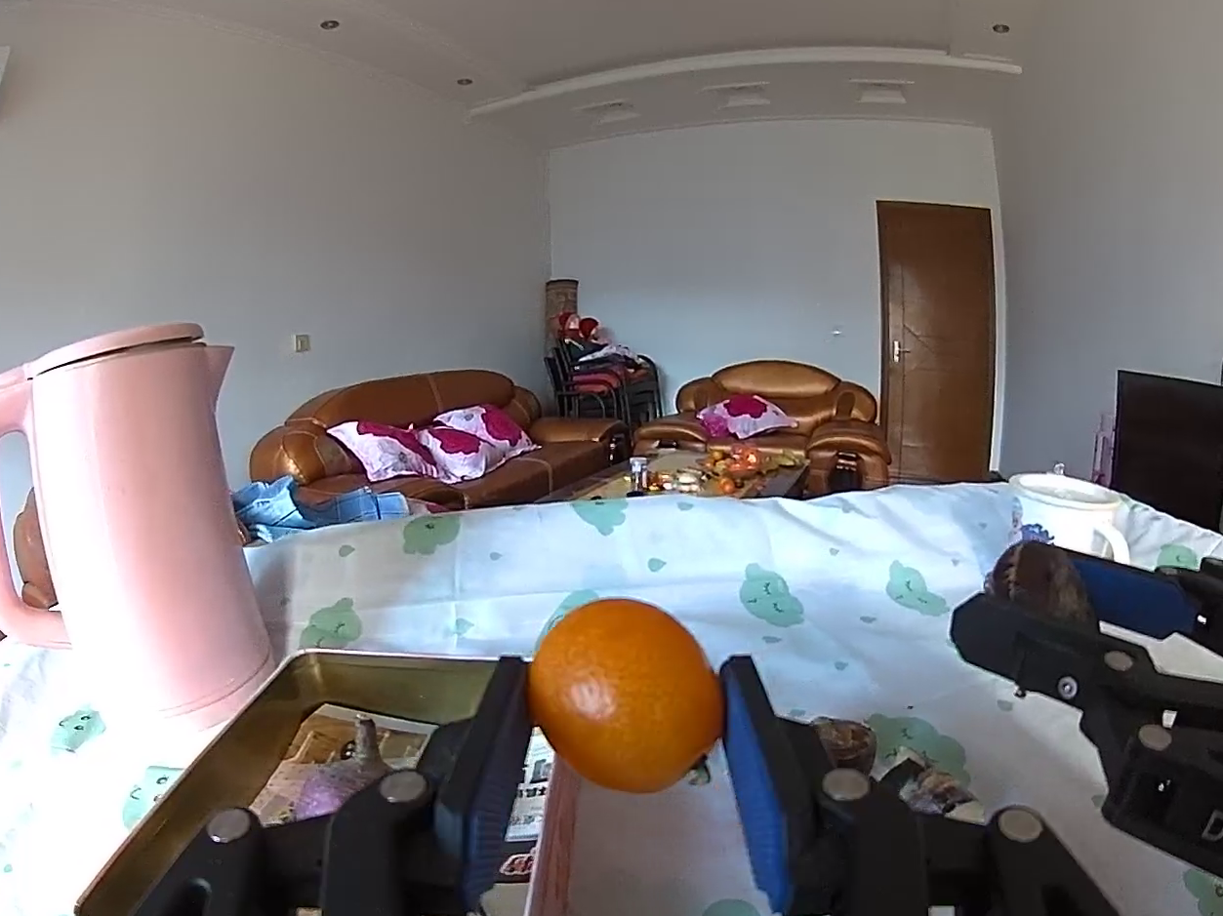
[request] If this photo were flipped upside down, would the small orange fruit @ column 622, row 684 appear below the white printed mug?
[reply] no
[request] Suppose the planner mirrors the frame horizontally. Which side, left or right, holds the white printed mug?
[reply] left
[request] If a photographer sorted just the small orange fruit @ column 622, row 684 and the white printed mug into near and far layers, would the small orange fruit @ column 622, row 684 go in the background or the foreground?
[reply] the foreground
[request] After a quarter turn counterclockwise, is the small orange fruit @ column 622, row 684 below or above the white printed mug?
[reply] below
[request] Which of the white printed mug or the small orange fruit @ column 622, row 684 sits with a smaller gap to the image's lower border?
[reply] the small orange fruit
[request] If I flick the pink kettle sideways toward whichever left-or-right border of the image is farthest, does it go right or left?
[reply] right
